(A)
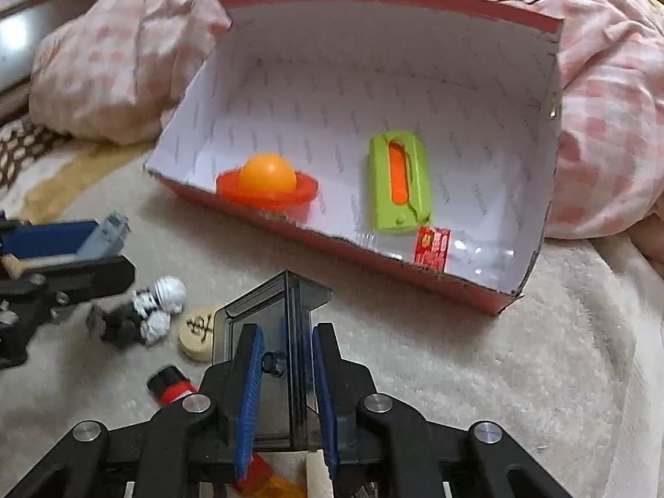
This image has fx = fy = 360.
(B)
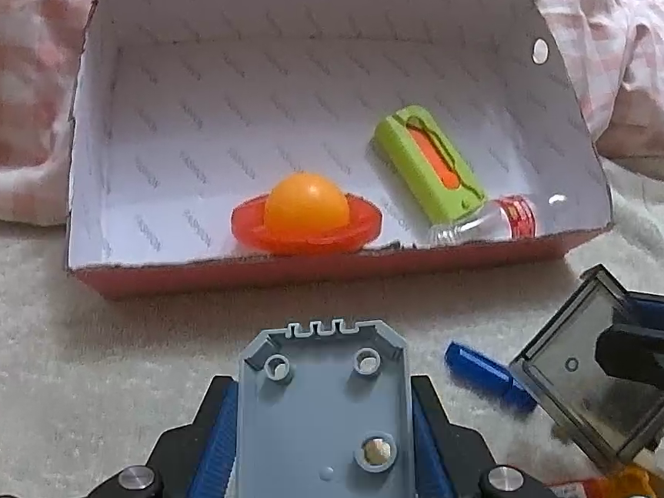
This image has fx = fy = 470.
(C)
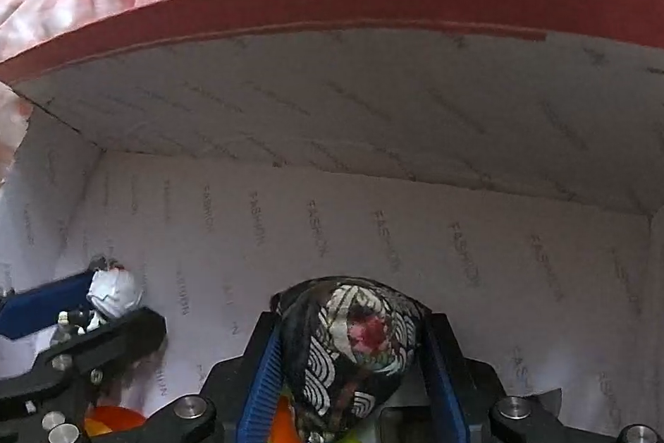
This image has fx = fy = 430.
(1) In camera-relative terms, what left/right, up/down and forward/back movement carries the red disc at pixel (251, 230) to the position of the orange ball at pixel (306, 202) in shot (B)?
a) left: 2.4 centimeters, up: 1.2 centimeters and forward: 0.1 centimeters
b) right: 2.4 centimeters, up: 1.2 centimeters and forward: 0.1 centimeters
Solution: b)
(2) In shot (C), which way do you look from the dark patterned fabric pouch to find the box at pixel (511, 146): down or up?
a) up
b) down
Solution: a)
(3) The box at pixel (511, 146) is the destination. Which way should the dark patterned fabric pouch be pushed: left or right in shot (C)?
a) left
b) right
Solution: b)
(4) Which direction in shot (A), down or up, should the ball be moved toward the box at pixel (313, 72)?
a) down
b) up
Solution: b)
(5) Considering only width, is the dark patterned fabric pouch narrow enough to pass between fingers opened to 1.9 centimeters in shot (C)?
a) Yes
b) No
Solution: b)
